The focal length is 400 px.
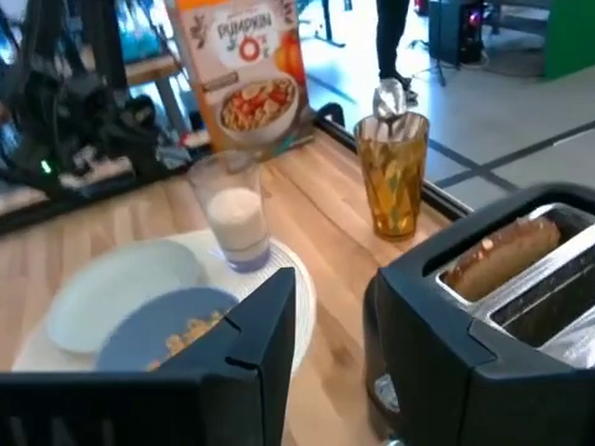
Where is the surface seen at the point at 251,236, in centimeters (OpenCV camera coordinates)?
(-5.9, 1.7, 51.7)

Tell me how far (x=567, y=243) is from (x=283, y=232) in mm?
393

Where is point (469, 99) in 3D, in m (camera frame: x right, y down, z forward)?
(1.241, -0.890, 2.871)

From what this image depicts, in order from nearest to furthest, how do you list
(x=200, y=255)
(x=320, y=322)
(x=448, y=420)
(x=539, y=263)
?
(x=448, y=420) < (x=539, y=263) < (x=320, y=322) < (x=200, y=255)

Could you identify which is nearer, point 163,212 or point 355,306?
point 355,306

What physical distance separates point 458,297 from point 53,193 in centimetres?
80.1

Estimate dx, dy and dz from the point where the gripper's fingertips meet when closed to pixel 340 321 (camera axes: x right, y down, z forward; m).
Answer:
(0.035, 0.093, 0.349)

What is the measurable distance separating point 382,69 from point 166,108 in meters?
1.933

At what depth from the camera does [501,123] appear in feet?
8.180

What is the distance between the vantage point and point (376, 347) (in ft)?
0.880

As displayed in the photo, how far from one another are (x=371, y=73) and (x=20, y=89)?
10.358 ft

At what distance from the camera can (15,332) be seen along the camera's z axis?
1.828ft

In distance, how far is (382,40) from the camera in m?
2.840

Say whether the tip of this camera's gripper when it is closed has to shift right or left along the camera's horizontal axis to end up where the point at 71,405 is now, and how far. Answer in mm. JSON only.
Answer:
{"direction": "left", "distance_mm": 33}

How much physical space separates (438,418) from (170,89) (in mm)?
1619

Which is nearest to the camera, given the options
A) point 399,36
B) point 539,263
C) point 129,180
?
point 539,263

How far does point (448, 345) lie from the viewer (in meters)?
0.067

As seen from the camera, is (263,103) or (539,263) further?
(263,103)

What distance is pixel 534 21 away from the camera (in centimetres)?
277.5

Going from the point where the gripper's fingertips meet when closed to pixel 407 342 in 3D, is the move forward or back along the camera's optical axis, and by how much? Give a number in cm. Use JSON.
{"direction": "back", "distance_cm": 2.4}

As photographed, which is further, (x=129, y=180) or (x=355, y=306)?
(x=129, y=180)

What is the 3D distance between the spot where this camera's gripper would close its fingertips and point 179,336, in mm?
349

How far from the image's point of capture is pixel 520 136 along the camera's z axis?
232.6cm

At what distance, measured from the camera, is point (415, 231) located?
55.0 centimetres

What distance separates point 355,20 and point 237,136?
389.6 cm

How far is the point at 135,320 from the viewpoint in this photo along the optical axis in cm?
42.3

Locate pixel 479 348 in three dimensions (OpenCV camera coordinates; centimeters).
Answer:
(2.9, 2.0, 6.4)
